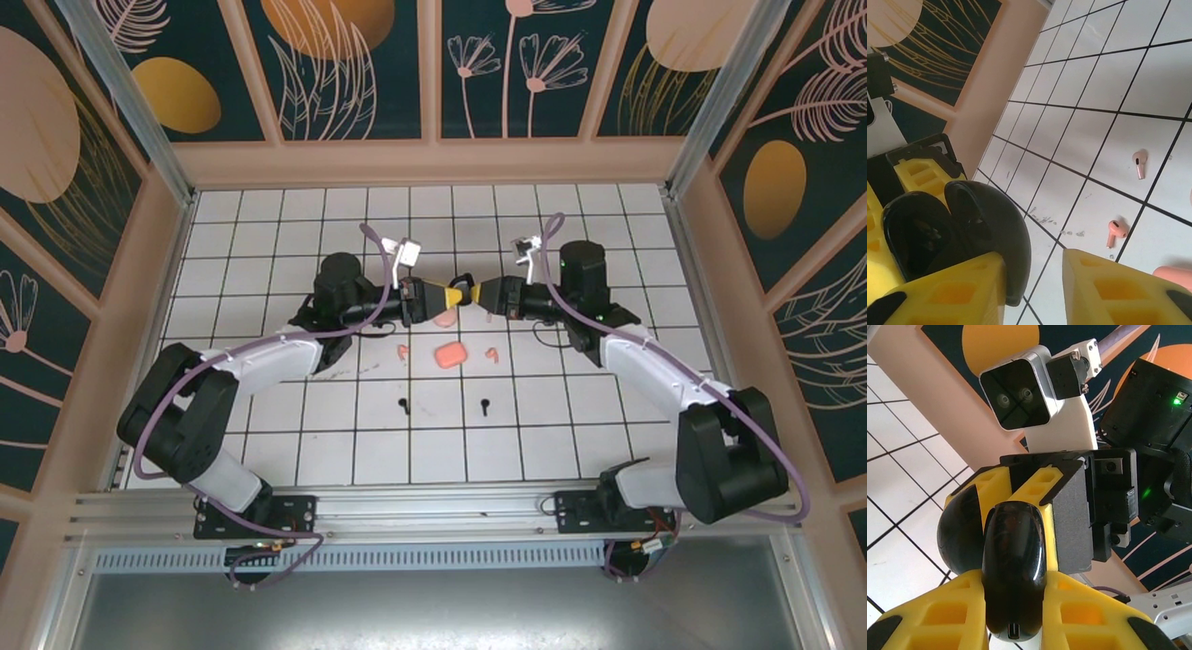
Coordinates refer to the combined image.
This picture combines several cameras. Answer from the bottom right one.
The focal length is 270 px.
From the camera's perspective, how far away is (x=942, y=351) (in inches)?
24.27

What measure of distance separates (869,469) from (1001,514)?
1.203ft

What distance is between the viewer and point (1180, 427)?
0.212 m

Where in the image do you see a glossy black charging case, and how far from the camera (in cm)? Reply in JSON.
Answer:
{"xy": [1013, 575], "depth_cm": 7.1}

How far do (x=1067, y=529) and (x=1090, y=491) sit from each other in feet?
0.146

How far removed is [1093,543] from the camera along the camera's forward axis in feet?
0.550

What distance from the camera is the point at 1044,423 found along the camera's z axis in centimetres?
16.6

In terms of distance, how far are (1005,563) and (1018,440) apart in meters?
0.609

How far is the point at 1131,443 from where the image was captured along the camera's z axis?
8.48 inches

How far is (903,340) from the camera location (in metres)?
0.618

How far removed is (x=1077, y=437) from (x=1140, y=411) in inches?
2.48

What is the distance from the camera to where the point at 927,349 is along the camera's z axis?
2.031ft

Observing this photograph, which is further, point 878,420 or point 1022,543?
point 878,420

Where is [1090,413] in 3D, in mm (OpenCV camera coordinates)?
(38, -47, 173)

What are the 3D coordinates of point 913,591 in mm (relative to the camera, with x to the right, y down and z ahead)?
(-141, 127, 313)

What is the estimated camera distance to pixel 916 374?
2.099 ft

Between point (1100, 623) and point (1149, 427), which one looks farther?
point (1149, 427)

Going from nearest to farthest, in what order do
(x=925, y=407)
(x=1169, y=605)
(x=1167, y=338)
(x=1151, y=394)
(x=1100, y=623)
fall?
(x=1100, y=623)
(x=1151, y=394)
(x=1169, y=605)
(x=1167, y=338)
(x=925, y=407)
